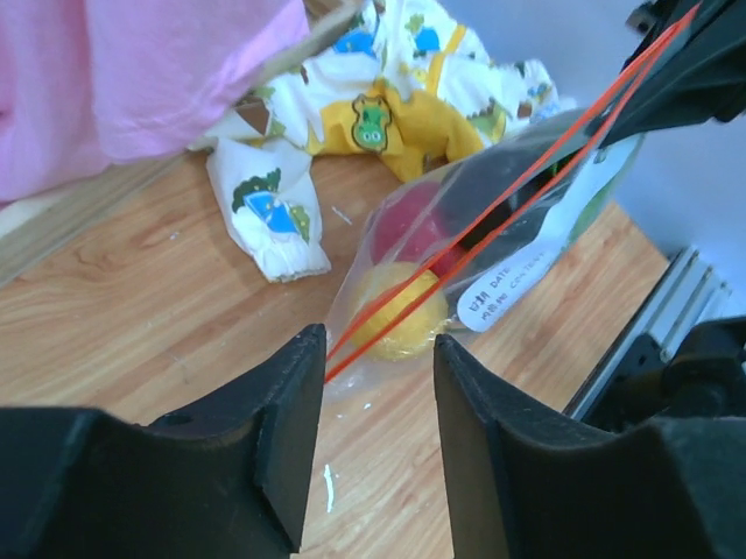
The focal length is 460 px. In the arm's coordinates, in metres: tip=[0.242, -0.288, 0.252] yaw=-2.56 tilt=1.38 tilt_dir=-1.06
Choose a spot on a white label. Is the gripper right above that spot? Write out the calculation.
White label: pixel (511, 278)
Spot straight below the gripper: (269, 443)
Offset right in the picture ≈ 0.082 m
Offset up in the picture ≈ 0.057 m
Picture right, in the arm's axes = (cos(yaw), sin(yaw)) = (cos(-2.56), sin(-2.56)) = (-0.836, -0.549)
Picture up, in the arm's axes = (-sin(yaw), cos(yaw)) = (0.549, -0.836)
Move = offset right * picture right + offset up * picture up = 0.082 * (-0.836, -0.549) + 0.057 * (0.549, -0.836) = (-0.037, -0.093) m
New position = tip + move = (0.242, -0.288) + (-0.037, -0.093) = (0.205, -0.381) m
Distance to move = sqrt((-0.037)^2 + (-0.093)^2) = 0.100 m
Lined up (within 0.02 m)? 0.100 >= 0.02, so no
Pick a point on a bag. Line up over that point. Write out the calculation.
Bag: pixel (462, 241)
Spot straight below the gripper: (269, 443)
Offset right in the picture ≈ 0.050 m
Offset up in the picture ≈ 0.067 m
Picture right, in the arm's axes = (cos(yaw), sin(yaw)) = (cos(-2.56), sin(-2.56)) = (-0.836, -0.549)
Picture up, in the arm's axes = (-sin(yaw), cos(yaw)) = (0.549, -0.836)
Move = offset right * picture right + offset up * picture up = 0.050 * (-0.836, -0.549) + 0.067 * (0.549, -0.836) = (-0.005, -0.083) m
New position = tip + move = (0.242, -0.288) + (-0.005, -0.083) = (0.237, -0.371) m
Distance to move = sqrt((-0.005)^2 + (-0.083)^2) = 0.083 m
Already lined up (within 0.02 m)? 0.083 >= 0.02, so no
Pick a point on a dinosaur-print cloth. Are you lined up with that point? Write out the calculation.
Dinosaur-print cloth: pixel (408, 90)
Spot straight below the gripper: (269, 443)
Offset right in the picture ≈ 0.082 m
Offset up in the picture ≈ 0.341 m
Picture right, in the arm's axes = (cos(yaw), sin(yaw)) = (cos(-2.56), sin(-2.56)) = (-0.836, -0.549)
Picture up, in the arm's axes = (-sin(yaw), cos(yaw)) = (0.549, -0.836)
Move = offset right * picture right + offset up * picture up = 0.082 * (-0.836, -0.549) + 0.341 * (0.549, -0.836) = (0.119, -0.330) m
New position = tip + move = (0.242, -0.288) + (0.119, -0.330) = (0.361, -0.618) m
Distance to move = sqrt(0.119^2 + (-0.330)^2) = 0.351 m
Lined up (within 0.02 m)? 0.351 >= 0.02, so no
